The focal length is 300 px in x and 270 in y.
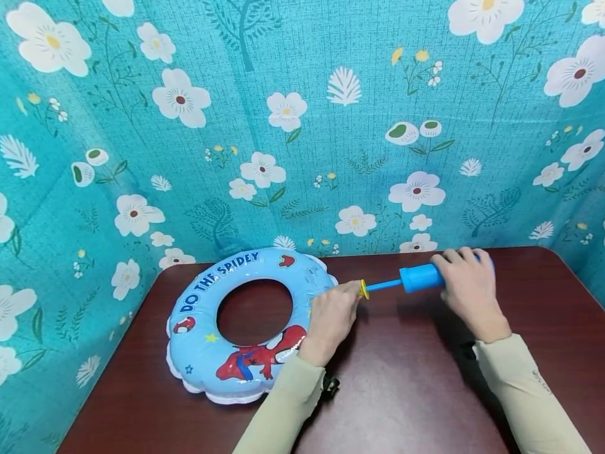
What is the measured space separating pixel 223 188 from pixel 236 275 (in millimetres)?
215

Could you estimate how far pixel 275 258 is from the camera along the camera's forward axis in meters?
0.709

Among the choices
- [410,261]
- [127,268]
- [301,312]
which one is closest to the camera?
[301,312]

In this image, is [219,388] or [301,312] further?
[301,312]

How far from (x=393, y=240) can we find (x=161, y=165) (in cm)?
54.5

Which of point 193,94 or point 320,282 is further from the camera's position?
point 320,282

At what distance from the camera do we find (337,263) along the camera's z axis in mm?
788

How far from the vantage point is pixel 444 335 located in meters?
0.562

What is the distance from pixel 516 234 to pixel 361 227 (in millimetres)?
375

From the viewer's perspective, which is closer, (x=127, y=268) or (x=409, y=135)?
(x=409, y=135)

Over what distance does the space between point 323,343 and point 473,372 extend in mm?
279

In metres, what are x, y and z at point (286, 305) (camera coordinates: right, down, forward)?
(-0.032, 0.185, 0.639)

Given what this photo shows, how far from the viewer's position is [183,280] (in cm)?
83.5

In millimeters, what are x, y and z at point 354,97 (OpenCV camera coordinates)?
(89, -243, 500)

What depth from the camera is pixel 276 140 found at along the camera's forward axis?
0.562 meters

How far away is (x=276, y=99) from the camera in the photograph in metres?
0.509

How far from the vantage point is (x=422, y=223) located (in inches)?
26.73

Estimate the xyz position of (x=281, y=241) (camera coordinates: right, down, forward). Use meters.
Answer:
(-0.052, 0.042, 0.760)

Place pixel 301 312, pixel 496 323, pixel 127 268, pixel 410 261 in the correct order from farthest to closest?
pixel 410 261 > pixel 127 268 > pixel 301 312 > pixel 496 323

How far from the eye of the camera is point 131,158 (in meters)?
0.619

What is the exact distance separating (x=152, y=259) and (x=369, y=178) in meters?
0.579

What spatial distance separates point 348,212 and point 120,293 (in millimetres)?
517

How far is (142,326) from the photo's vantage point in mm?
695
